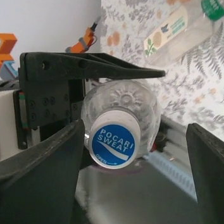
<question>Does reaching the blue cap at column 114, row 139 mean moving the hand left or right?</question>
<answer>Left.</answer>
